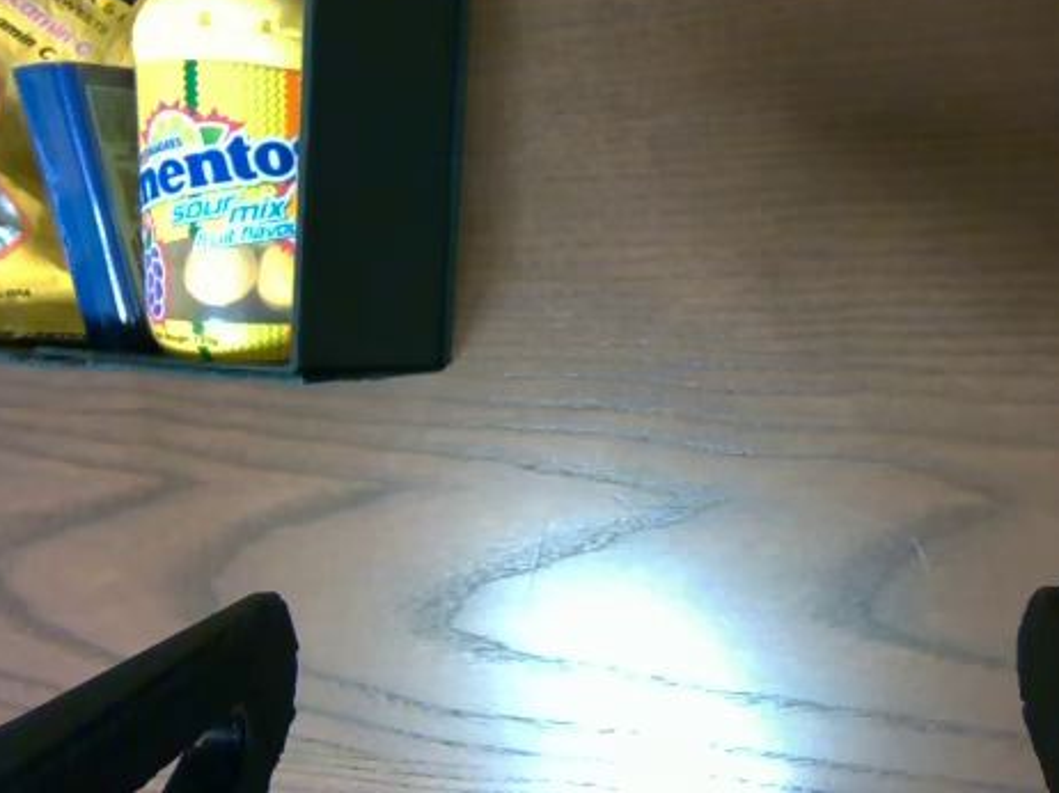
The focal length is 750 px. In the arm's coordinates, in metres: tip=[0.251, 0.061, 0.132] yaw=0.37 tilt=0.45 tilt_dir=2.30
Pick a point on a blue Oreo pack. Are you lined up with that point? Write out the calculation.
Blue Oreo pack: pixel (79, 95)
Spot straight below the gripper: (724, 484)
Gap right in the image ≈ -0.161 m
Gap up in the image ≈ 0.108 m
Image right, in the arm's axes = (cos(yaw), sin(yaw)) = (cos(0.37), sin(0.37)) = (0.932, 0.362)
Image up, in the arm's axes = (-sin(yaw), cos(yaw)) = (-0.362, 0.932)
Move = gap right × image right + gap up × image up = -0.161 × (0.932, 0.362) + 0.108 × (-0.362, 0.932) = (-0.189, 0.042) m
Target = tip + move = (0.251, 0.061) + (-0.189, 0.042) = (0.062, 0.103) m
Distance to move = √((-0.189)² + 0.042²) = 0.194 m
Lined up (within 0.02 m)? 0.194 ≥ 0.02, so no
